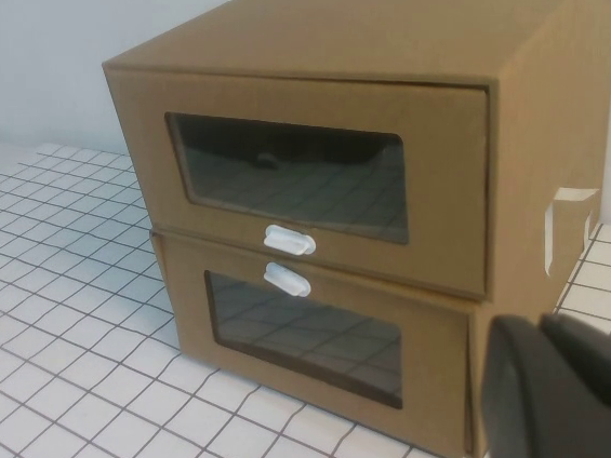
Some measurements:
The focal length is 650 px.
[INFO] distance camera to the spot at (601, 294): 61.2 cm.
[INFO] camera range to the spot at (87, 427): 56.1 cm.
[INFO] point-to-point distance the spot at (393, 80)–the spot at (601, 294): 36.5 cm.
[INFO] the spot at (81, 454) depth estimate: 53.4 cm.
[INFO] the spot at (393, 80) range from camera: 36.0 cm.
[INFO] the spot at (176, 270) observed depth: 55.5 cm.
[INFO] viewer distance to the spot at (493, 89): 33.0 cm.
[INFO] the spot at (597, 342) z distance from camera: 10.1 cm.
